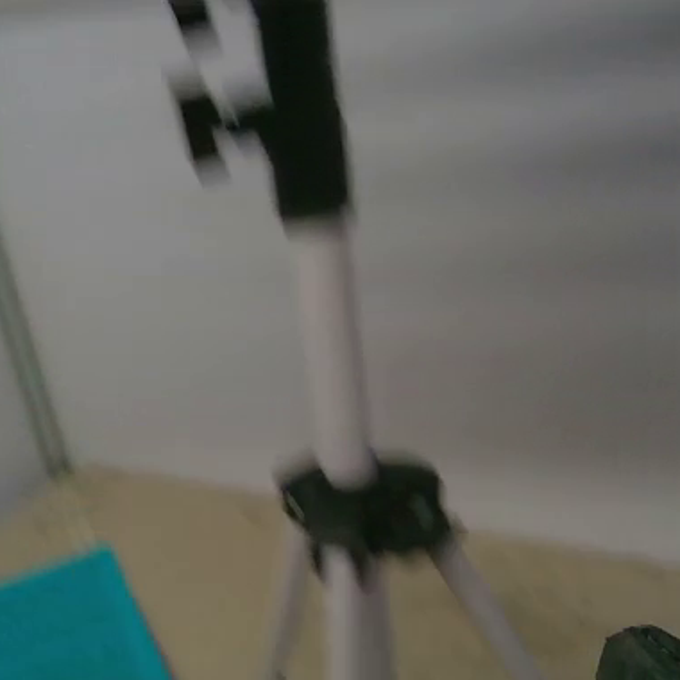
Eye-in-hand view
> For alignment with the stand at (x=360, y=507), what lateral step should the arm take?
Right: 2.7 cm.
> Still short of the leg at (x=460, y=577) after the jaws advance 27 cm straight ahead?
No.
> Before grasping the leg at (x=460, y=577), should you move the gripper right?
Yes.
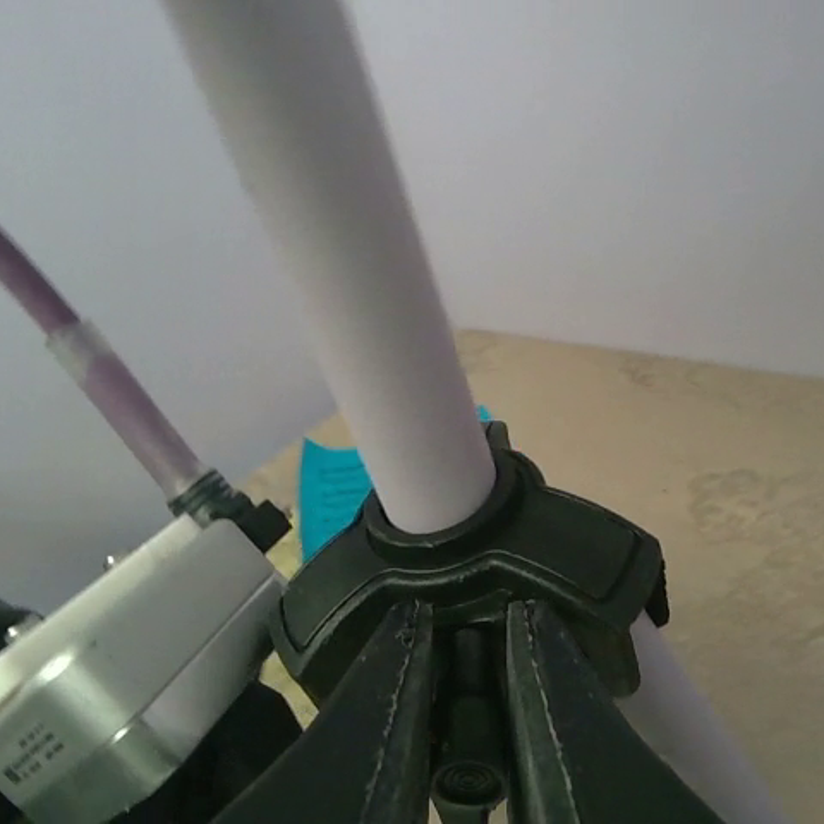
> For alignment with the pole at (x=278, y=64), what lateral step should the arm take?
Left: 2.0 cm.
